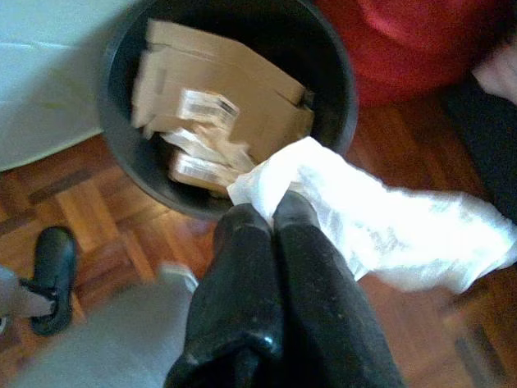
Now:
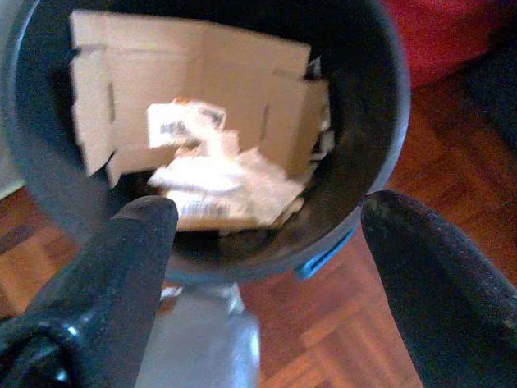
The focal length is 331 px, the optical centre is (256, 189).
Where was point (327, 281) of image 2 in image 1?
hidden
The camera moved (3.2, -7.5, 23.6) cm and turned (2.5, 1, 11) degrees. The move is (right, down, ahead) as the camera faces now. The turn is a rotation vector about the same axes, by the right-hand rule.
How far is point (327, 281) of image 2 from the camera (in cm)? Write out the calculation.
Match in image 1: hidden, so can't triangulate
Estimated depth ≈ 51.2 cm
